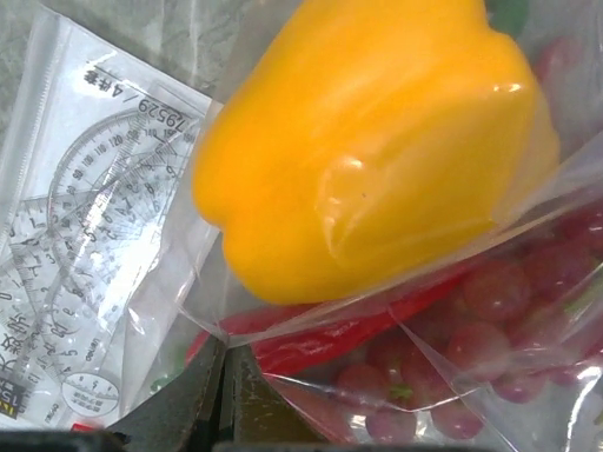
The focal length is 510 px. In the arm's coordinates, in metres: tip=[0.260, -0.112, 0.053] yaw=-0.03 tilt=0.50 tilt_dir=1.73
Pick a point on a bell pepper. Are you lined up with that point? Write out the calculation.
Bell pepper: pixel (378, 150)
Going straight down, the gripper lands at: (246, 288)
Error right in the image ≈ 0.033 m
Error up in the image ≈ 0.060 m
Image right, in the arm's axes = (cos(yaw), sin(yaw)) = (cos(-0.03), sin(-0.03)) = (1.000, -0.030)
Image up, in the arm's axes = (-sin(yaw), cos(yaw)) = (0.030, 1.000)
Move = error right · image right + error up · image up = 0.033 · (1.000, -0.030) + 0.060 · (0.030, 1.000) = (0.035, 0.059) m
Goal = tip + move = (0.260, -0.112) + (0.035, 0.059) = (0.295, -0.053) m
Distance to move = √(0.035² + 0.059²) = 0.069 m
Lined up (within 0.02 m)? 0.069 ≥ 0.02, so no
